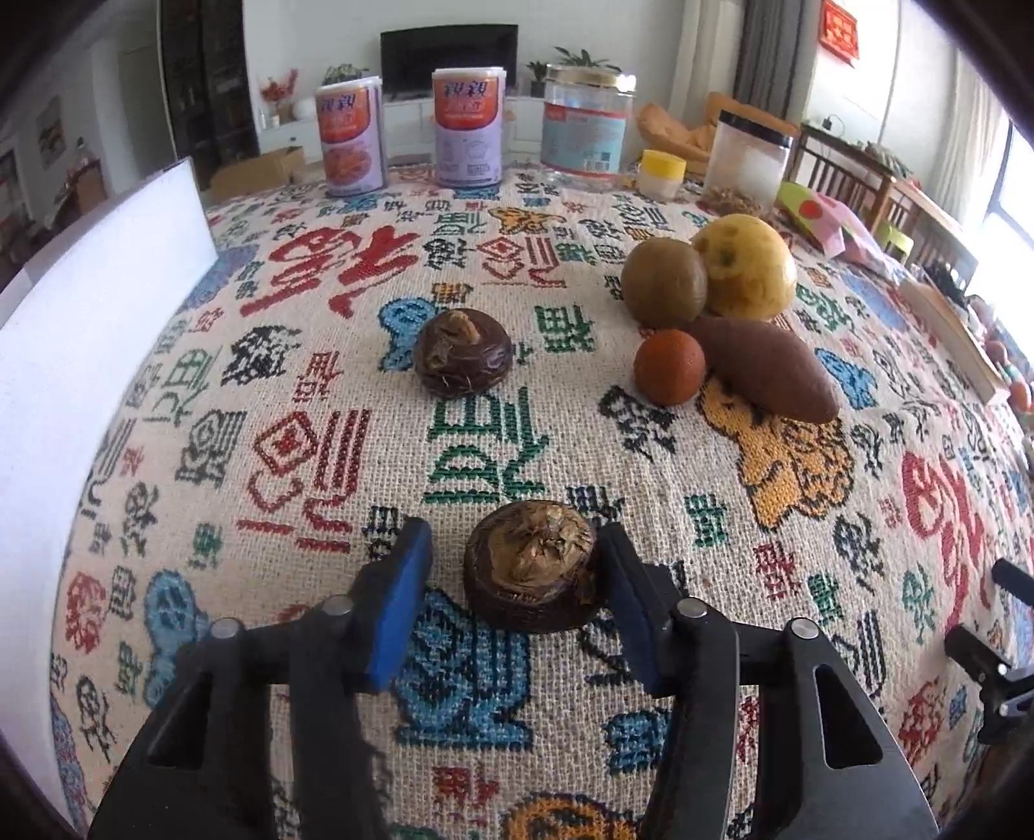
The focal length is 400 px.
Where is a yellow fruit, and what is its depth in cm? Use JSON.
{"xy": [751, 269], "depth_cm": 16.6}
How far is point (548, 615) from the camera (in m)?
0.095
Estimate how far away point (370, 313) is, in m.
0.196
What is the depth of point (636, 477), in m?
0.140
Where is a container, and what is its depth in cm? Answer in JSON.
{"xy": [468, 94], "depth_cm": 24.2}
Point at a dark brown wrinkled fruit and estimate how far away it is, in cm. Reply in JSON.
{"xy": [529, 579], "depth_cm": 9.3}
